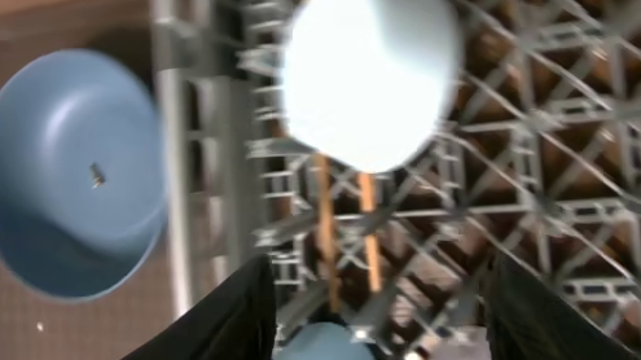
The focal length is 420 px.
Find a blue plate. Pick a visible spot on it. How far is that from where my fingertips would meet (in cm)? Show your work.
Where the fingertips would meet: at (370, 288), depth: about 9.5 cm
Blue plate: at (69, 185), depth: about 39.3 cm
Ahead = object depth - fingertip depth = 39.3 - 9.5 = 29.8 cm
Right of the fingertips: about -28.6 cm
Down from the fingertips: about 1.4 cm
Straight-line distance = sqrt(ahead^2 + right^2 + down^2) = sqrt(29.8^2 + (-28.6)^2 + 1.4^2) = 41.3 cm
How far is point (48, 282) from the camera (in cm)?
34.8
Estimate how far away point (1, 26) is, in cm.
42.7
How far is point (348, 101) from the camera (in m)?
0.200
